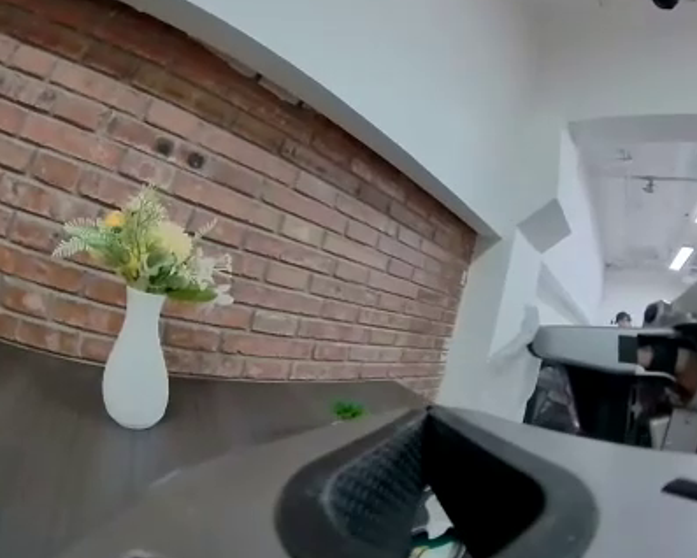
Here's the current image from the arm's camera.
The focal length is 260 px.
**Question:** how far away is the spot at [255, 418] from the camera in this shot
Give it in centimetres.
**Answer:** 47.6cm

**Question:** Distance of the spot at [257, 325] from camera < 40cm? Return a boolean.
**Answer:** false

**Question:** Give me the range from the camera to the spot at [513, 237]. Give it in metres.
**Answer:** 0.982m

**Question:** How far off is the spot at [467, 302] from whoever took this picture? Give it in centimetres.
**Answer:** 108.6cm

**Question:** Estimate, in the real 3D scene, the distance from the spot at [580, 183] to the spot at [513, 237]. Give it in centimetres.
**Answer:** 199.9cm

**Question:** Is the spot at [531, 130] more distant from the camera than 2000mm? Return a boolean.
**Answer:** false

